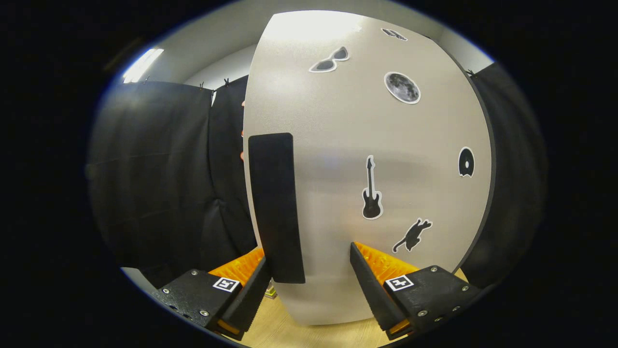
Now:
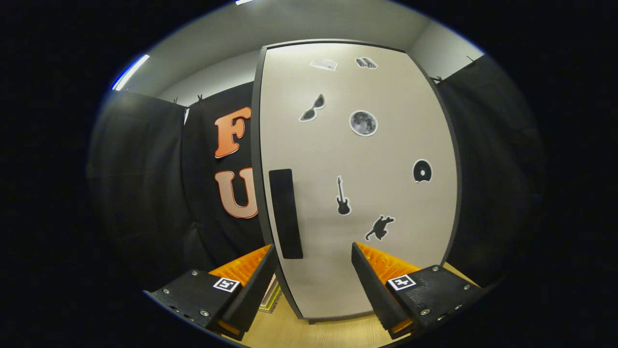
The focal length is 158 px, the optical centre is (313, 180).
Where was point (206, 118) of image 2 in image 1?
[233, 100]
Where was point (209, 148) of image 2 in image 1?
[236, 128]
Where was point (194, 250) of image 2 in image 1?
[214, 227]
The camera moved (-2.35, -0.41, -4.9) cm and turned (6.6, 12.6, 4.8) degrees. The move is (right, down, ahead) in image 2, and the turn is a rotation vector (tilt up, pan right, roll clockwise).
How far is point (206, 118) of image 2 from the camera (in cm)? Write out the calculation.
Match in image 1: (233, 100)
Lens distortion: too large to triangulate
Depth by eye ≈ 63.1 cm
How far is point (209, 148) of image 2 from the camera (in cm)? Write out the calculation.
Match in image 1: (236, 128)
Lens distortion: too large to triangulate
Depth by eye ≈ 63.0 cm
